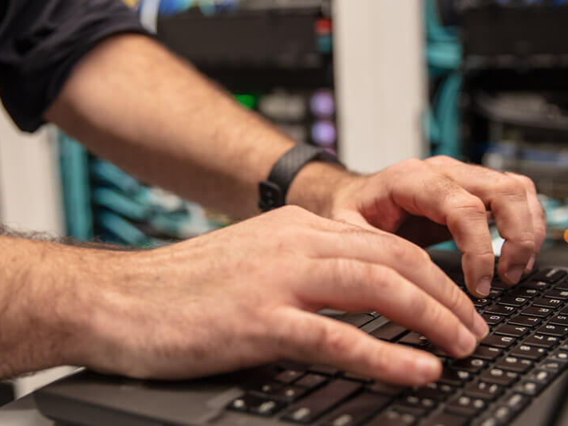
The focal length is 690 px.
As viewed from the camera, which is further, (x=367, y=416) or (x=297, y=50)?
(x=297, y=50)

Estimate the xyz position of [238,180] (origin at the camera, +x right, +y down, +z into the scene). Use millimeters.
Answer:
(-55, -39, 836)

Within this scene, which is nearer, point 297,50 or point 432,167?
point 432,167

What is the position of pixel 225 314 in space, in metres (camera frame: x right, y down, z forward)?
(-0.04, 0.06, 0.43)

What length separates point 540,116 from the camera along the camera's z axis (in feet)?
3.86

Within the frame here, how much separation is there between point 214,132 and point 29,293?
1.40 ft

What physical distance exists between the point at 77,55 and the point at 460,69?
654 millimetres

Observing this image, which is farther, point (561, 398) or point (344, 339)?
point (344, 339)

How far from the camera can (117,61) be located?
927 millimetres

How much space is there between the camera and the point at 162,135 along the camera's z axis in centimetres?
87

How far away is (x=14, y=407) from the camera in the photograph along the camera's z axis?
459 millimetres

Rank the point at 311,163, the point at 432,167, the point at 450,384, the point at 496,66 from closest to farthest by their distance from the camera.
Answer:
the point at 450,384
the point at 432,167
the point at 311,163
the point at 496,66

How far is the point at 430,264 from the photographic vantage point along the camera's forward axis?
45 centimetres

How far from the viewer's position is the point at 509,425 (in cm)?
35

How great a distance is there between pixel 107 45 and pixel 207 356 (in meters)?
0.64

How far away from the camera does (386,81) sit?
125 cm

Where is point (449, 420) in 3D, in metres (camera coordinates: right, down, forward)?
(0.08, 0.11, 0.35)

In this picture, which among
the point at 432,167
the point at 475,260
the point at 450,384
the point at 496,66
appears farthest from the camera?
the point at 496,66

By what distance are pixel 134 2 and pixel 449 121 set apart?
2.51 ft

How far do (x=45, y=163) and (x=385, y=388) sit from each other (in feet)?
5.00

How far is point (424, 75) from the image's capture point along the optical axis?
1224 mm

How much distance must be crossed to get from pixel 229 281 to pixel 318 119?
1.03 m

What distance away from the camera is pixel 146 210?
1.66 m
